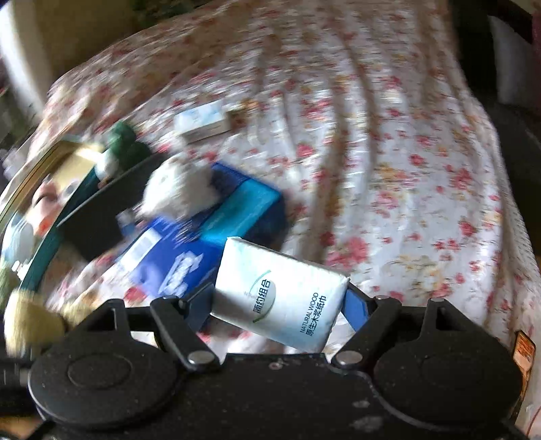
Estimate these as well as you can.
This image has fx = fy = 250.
(1) Say the depth of the point at <485, 132>.
a: 0.403 m b: 0.802 m
Solution: a
(2) Say the depth of the point at <411, 62>.
a: 0.422 m b: 0.214 m
Solution: a
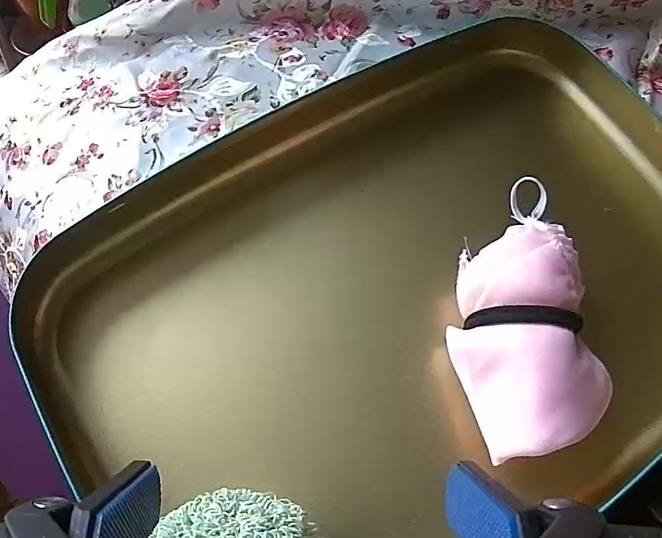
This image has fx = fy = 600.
(3) Say the depth of the point at <573, 269>.
a: 0.391 m b: 0.205 m
Solution: b
(4) Say the depth of the point at <423, 90>.
a: 0.033 m b: 0.137 m c: 0.068 m d: 0.279 m
Solution: d
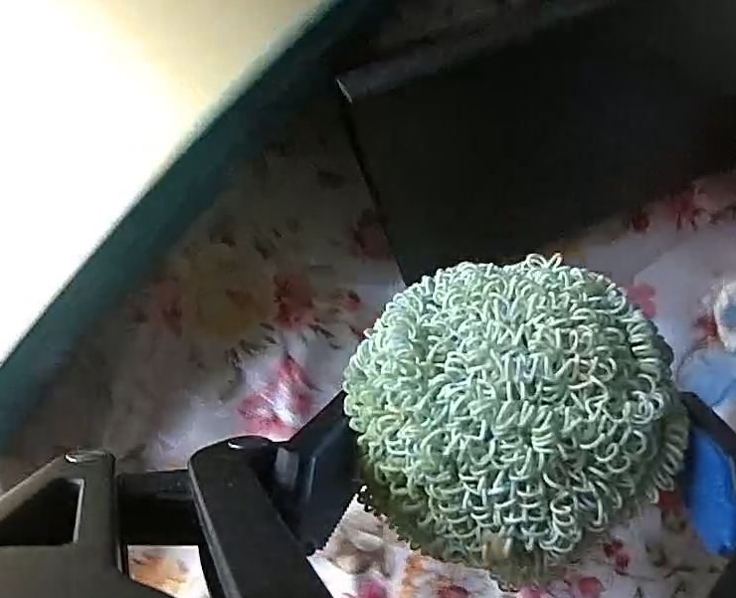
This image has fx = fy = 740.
(5) Say the depth of the point at <397, 118>.
a: 0.053 m b: 0.168 m c: 0.299 m d: 0.094 m
Solution: b
(6) Say the depth of the point at <55, 214>.
a: 0.464 m b: 0.206 m c: 0.309 m d: 0.695 m
Solution: b
